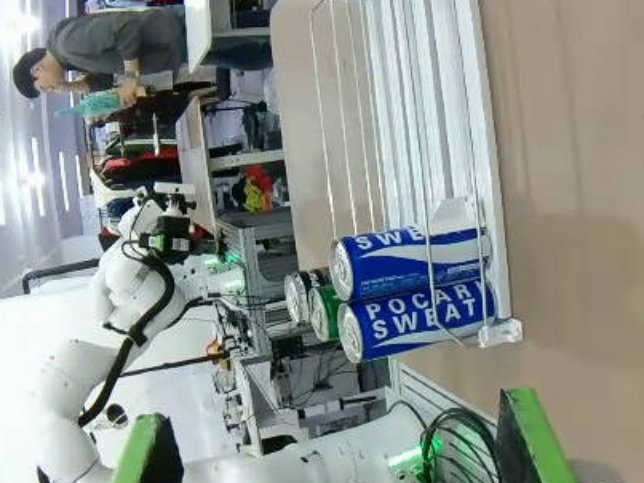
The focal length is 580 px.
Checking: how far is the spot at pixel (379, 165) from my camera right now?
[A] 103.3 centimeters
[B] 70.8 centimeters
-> [B]
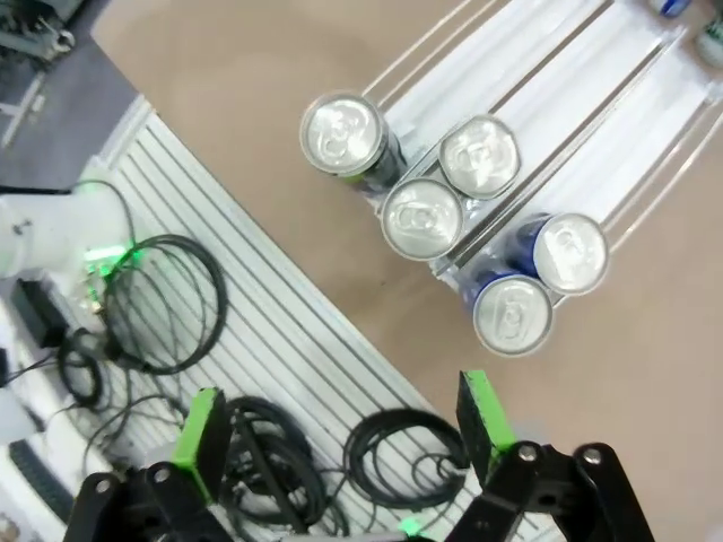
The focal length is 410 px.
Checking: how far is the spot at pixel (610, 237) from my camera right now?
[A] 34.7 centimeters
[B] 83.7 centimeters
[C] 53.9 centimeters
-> [A]
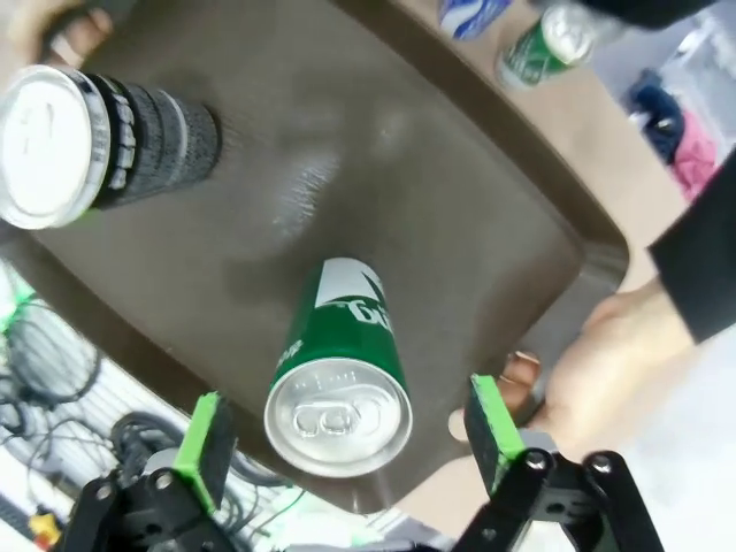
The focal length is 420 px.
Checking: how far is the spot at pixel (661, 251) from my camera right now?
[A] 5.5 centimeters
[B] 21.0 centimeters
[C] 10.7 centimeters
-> [B]
